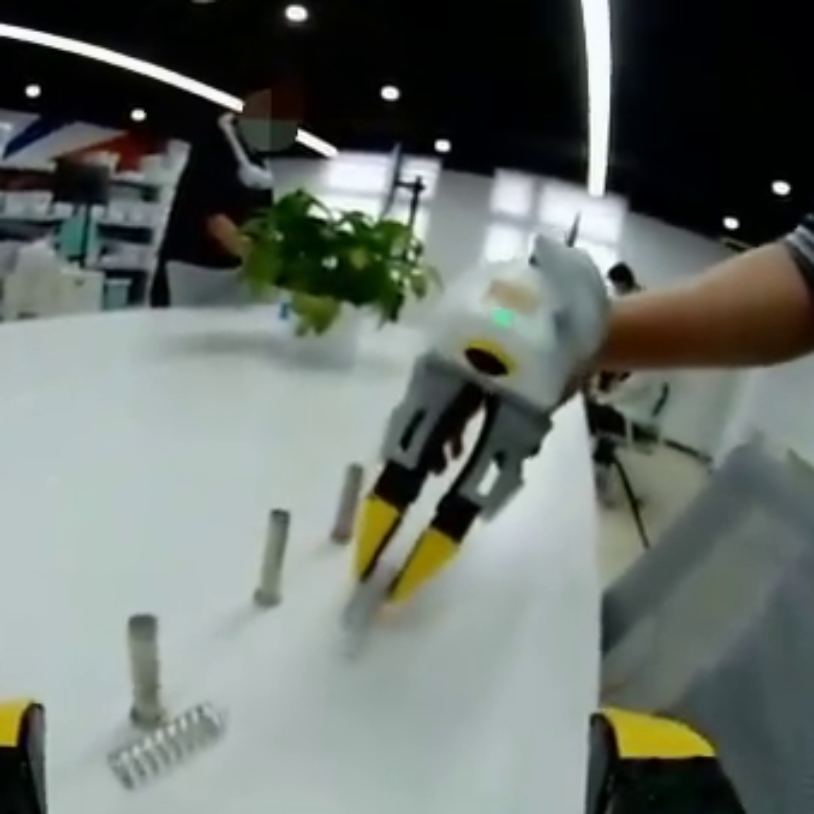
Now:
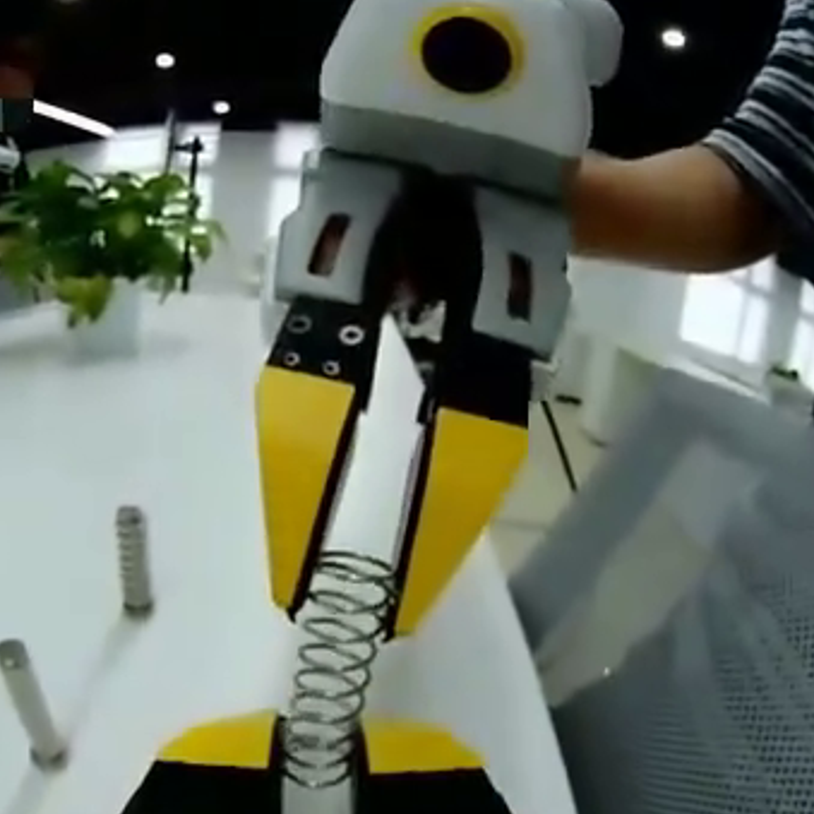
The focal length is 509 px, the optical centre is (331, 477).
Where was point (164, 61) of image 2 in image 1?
[389, 93]
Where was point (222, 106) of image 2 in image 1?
[443, 145]
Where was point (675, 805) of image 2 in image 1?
hidden
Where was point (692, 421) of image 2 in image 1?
[752, 486]
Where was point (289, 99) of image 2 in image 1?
[507, 151]
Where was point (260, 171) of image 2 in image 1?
[477, 215]
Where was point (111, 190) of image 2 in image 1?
[346, 225]
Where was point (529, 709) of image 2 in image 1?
[581, 664]
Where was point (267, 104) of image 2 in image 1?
[487, 153]
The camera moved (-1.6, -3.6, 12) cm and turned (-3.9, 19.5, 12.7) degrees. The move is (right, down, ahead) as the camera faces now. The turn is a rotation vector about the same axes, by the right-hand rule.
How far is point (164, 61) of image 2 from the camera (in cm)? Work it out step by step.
In image 1: (389, 93)
Lens distortion: too large to triangulate
Estimated depth: about 308.4 cm
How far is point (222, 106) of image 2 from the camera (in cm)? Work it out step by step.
In image 1: (443, 145)
Lens distortion: too large to triangulate
Estimated depth: about 367.5 cm
